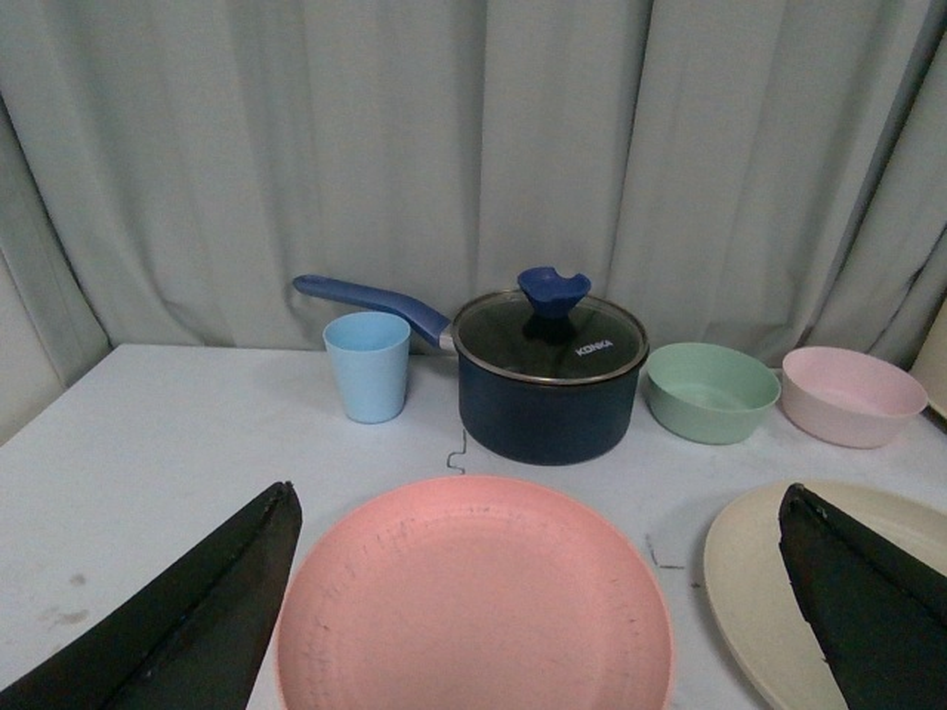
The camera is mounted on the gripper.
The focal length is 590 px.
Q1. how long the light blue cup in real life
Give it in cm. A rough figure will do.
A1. 10 cm

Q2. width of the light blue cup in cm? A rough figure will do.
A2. 6 cm

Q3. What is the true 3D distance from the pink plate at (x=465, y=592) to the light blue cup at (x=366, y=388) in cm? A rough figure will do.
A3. 21 cm

